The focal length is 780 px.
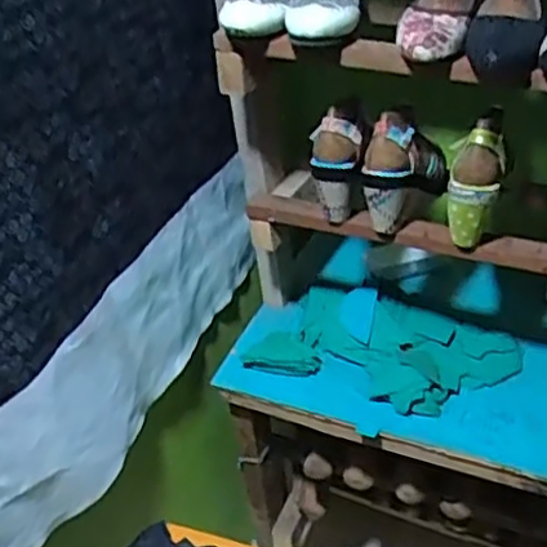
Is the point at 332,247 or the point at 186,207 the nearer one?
the point at 186,207

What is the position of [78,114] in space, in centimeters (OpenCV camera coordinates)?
(-21.7, -17.8, 87.5)

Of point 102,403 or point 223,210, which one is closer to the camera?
point 102,403

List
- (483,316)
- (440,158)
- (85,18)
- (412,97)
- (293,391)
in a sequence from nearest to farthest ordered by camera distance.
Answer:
1. (85,18)
2. (412,97)
3. (440,158)
4. (293,391)
5. (483,316)

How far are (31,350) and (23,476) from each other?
0.519 ft

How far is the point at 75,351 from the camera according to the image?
94.6cm

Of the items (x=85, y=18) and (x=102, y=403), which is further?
(x=102, y=403)

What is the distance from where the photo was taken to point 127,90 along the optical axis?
3.110 feet

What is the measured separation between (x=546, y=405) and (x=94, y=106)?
73.8cm

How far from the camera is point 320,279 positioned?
1384 millimetres

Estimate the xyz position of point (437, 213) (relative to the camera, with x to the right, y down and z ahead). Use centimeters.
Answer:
(22.8, -8.3, 106.5)

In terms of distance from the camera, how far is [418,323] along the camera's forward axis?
1215 mm

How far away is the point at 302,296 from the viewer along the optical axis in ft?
4.533

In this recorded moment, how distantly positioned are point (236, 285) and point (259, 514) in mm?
425

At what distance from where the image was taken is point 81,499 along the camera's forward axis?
1001 millimetres

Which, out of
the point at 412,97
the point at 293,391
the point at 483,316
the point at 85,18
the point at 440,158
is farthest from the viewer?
the point at 483,316

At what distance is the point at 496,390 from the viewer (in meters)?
1.129

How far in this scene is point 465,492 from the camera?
3.940 feet

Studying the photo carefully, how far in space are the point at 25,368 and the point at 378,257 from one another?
666 mm

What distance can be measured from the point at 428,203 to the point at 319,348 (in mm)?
308

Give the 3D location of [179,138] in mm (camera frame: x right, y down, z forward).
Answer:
(-127, -183, 1058)

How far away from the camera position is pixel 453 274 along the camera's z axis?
52.13 inches

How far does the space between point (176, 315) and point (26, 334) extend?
0.338 m
